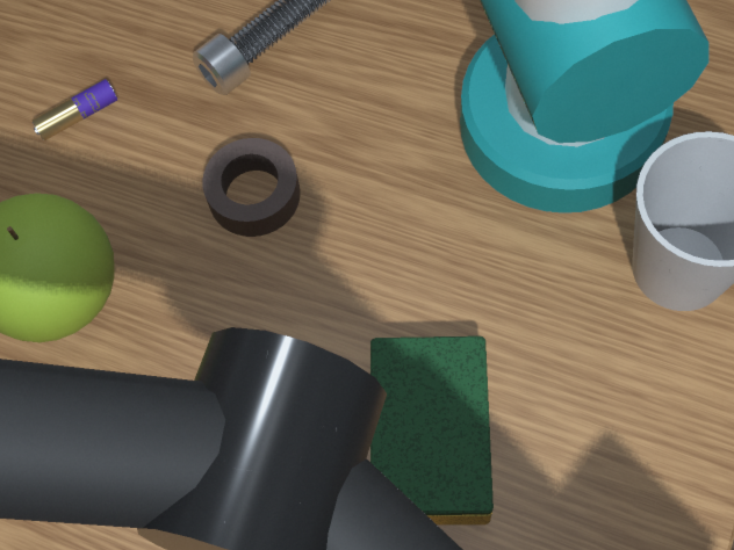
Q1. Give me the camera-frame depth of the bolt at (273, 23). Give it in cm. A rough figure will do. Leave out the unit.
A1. 67

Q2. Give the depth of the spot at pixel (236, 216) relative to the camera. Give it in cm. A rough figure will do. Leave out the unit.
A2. 62

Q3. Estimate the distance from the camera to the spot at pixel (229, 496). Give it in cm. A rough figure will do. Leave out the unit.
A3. 29

